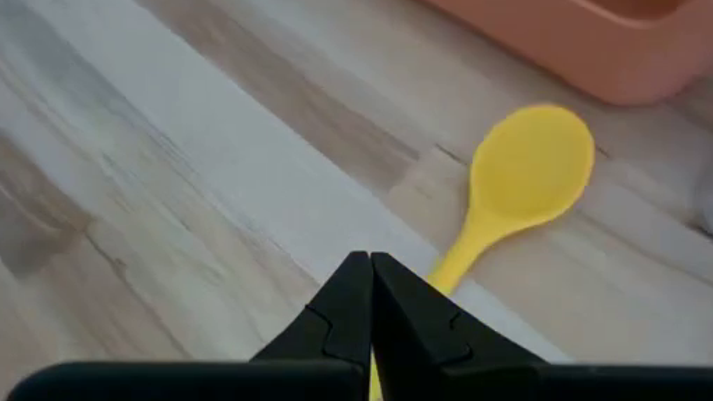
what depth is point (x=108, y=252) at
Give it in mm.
I'd estimate 189mm.
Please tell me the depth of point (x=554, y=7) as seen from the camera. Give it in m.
About 0.188m from the camera.
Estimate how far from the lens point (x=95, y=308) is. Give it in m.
Somewhere near 0.179m.
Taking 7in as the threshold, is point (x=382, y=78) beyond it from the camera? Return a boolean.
true
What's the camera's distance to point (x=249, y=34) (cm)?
Point (x=249, y=34) sits about 24.0cm away.
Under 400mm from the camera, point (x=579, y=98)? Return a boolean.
true
